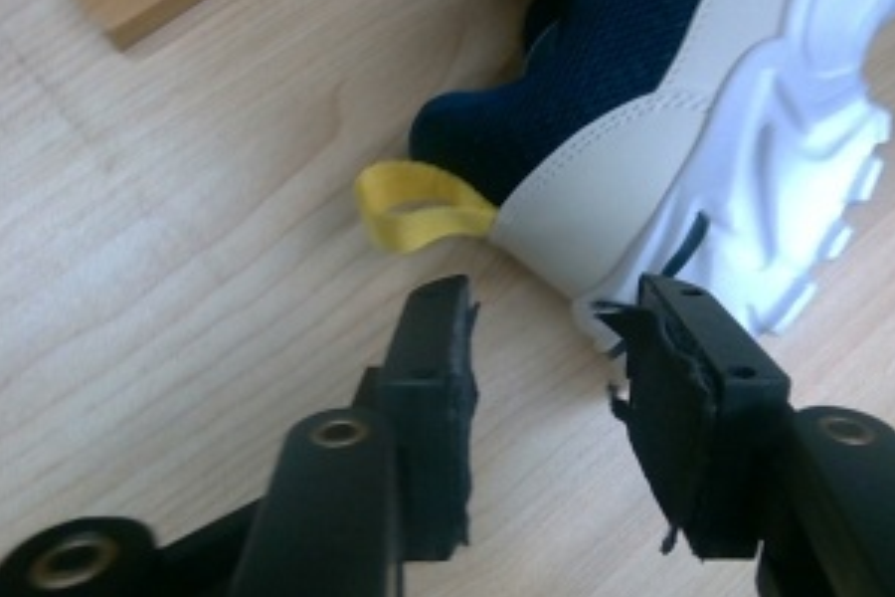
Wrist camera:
hey, in this photo is the yellow tag on the left or right side of the shoe?
left
Is a gripper opening of 0.051 m too small to fit around the yellow tag? Yes or no?
no
